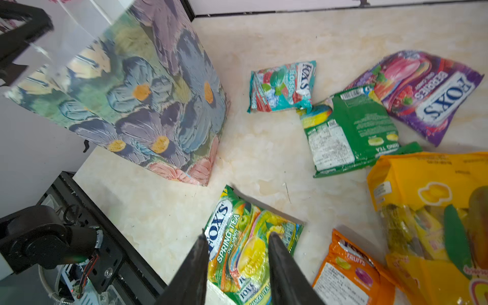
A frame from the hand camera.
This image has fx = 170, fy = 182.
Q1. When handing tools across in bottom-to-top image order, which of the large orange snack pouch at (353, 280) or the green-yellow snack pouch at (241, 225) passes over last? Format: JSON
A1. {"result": "the green-yellow snack pouch"}

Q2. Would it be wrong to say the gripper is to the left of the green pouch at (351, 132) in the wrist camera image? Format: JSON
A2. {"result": "no"}

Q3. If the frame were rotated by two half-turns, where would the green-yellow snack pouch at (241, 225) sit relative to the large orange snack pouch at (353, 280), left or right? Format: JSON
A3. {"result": "left"}

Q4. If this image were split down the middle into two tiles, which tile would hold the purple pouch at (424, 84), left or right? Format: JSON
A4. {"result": "right"}

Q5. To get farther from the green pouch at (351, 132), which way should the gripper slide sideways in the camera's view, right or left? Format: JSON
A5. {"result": "left"}

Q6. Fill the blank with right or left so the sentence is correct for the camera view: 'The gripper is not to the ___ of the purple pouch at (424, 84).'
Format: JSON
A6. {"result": "right"}

